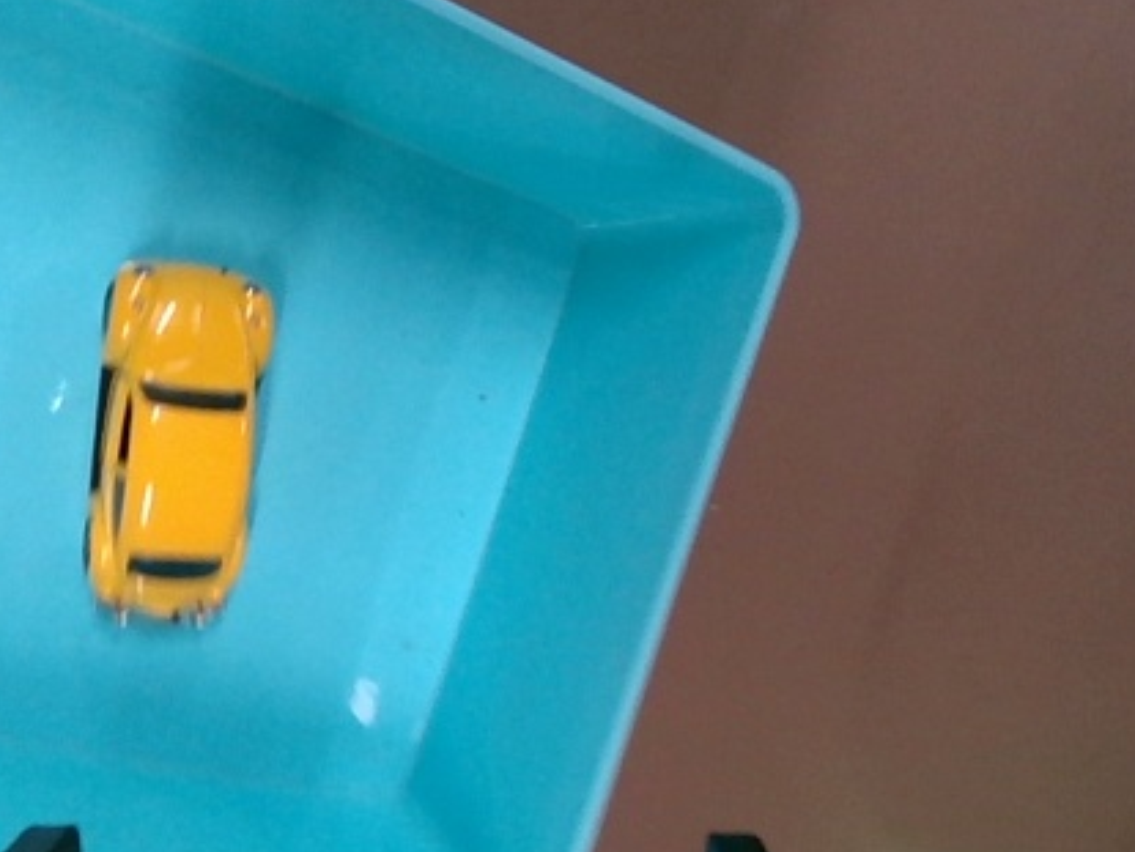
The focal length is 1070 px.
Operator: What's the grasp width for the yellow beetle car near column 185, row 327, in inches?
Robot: 1.9 in wide.
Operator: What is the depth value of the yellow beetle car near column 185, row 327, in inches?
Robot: It's about 12.2 in away.
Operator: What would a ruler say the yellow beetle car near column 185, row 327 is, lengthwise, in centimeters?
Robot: Probably 11.0 cm.
